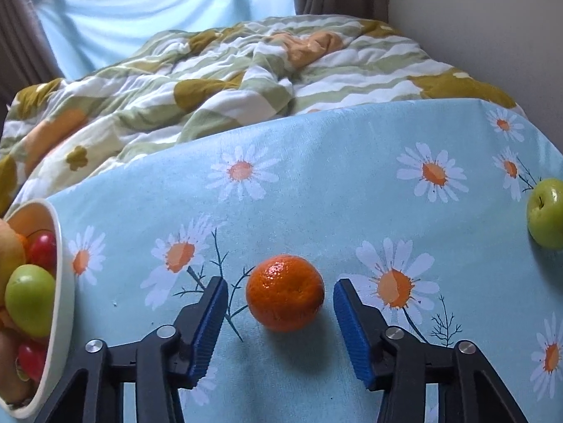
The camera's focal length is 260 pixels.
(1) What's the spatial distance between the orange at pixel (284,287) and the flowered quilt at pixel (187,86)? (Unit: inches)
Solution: About 22.7 inches
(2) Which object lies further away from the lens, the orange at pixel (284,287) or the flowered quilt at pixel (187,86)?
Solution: The flowered quilt
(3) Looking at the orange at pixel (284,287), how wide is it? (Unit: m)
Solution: About 0.035 metres
